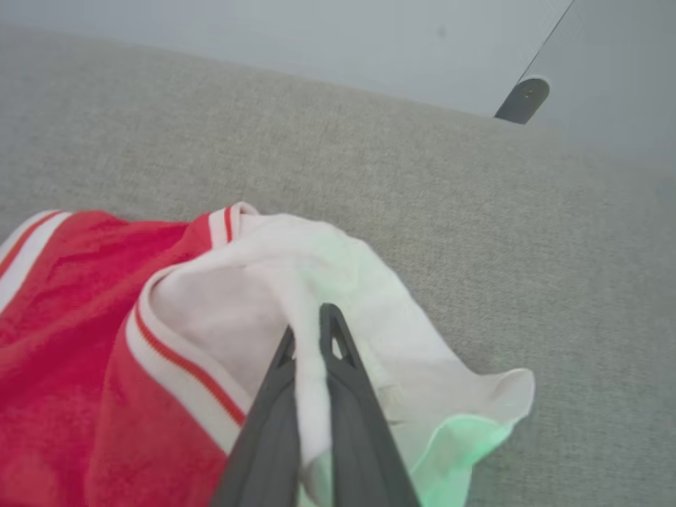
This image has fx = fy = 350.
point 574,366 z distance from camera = 0.160 m.
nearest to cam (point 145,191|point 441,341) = Point 441,341.
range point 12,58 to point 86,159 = 0.114 m.
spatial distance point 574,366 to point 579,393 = 0.012 m.
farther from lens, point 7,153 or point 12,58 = Point 12,58.
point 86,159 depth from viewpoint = 0.168 m.
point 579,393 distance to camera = 0.154 m.
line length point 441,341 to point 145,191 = 0.152 m.
